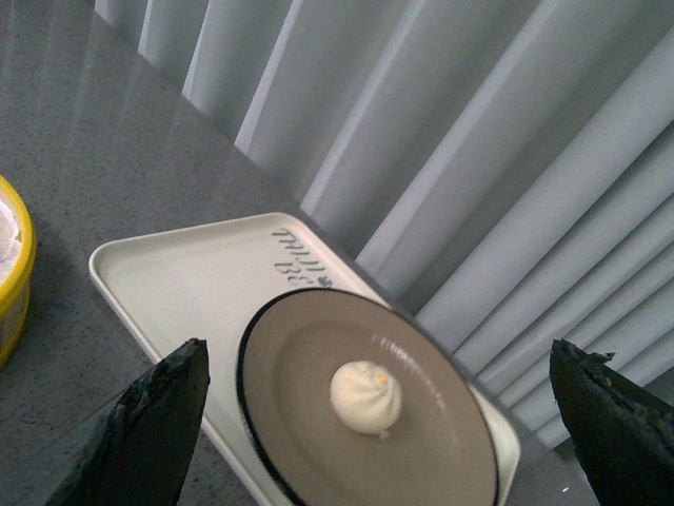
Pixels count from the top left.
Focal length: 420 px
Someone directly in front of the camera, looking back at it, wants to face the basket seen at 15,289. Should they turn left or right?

right

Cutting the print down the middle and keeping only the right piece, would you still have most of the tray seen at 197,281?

no

